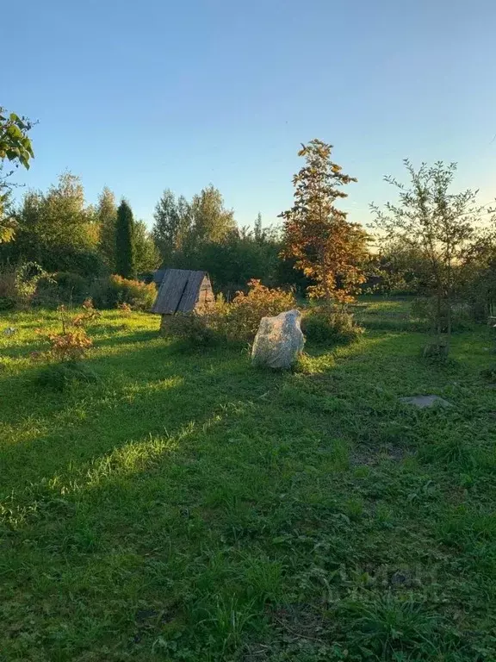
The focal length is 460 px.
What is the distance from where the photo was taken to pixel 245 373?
7.97 meters

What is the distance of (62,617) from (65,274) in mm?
20004

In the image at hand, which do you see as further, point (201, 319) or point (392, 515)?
point (201, 319)

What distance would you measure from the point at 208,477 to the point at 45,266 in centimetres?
2156

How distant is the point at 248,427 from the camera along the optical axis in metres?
5.20

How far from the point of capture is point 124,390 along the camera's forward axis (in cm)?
656

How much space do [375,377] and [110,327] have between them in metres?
9.09

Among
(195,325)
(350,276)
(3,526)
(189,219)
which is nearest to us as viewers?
(3,526)

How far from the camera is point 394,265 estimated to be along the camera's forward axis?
990 cm

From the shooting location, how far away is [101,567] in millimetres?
2785

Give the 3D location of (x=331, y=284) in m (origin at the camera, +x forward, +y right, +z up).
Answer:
(12.40, 2.25, 1.24)

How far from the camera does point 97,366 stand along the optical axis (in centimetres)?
789

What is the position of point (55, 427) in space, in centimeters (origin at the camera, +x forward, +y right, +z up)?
(509, -212, -107)

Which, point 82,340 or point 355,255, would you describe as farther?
point 355,255

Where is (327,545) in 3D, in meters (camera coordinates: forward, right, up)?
(2.97, 0.51, -1.38)

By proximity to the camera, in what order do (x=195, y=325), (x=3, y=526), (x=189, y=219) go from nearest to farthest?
(x=3, y=526)
(x=195, y=325)
(x=189, y=219)

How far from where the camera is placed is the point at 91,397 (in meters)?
6.16

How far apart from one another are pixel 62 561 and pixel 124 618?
700 mm

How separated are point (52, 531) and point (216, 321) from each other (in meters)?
7.55

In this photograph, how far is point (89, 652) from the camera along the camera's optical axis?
2.20 m

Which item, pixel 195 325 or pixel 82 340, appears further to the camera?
pixel 195 325

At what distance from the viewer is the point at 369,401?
20.4 feet

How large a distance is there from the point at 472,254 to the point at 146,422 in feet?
24.0
